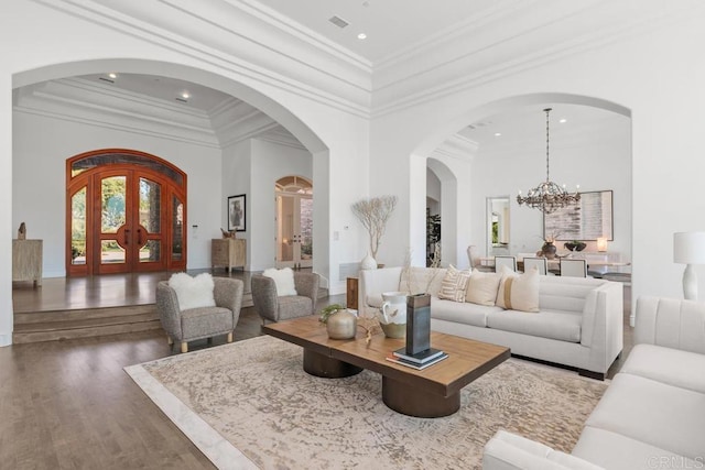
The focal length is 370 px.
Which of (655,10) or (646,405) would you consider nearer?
(646,405)

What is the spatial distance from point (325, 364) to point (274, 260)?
696 centimetres

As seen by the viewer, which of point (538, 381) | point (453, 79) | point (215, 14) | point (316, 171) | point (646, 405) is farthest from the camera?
point (316, 171)

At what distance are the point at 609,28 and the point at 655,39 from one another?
55 cm

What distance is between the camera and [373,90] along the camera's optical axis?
24.8 ft

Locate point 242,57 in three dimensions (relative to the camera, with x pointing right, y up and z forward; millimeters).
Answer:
(-1686, 2729, 5734)

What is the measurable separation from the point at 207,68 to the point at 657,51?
237 inches

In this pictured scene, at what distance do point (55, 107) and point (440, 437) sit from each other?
9.33 metres

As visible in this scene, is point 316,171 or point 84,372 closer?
point 84,372

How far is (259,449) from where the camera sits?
2211mm

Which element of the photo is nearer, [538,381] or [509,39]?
[538,381]

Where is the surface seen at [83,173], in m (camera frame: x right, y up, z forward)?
(-5.90, 1.35, 8.16)

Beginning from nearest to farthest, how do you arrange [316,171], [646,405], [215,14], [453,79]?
[646,405] → [215,14] → [453,79] → [316,171]

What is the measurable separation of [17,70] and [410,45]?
5428mm

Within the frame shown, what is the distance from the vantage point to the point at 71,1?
169 inches

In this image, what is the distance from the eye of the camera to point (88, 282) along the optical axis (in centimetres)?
707

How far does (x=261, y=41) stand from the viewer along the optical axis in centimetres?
575

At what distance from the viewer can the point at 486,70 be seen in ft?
19.8

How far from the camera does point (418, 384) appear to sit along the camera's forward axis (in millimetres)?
2303

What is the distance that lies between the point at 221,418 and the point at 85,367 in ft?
6.22

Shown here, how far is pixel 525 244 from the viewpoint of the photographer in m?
10.4

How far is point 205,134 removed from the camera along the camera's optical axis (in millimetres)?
9797

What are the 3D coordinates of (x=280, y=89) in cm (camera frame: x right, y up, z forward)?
(-124, 251, 643)
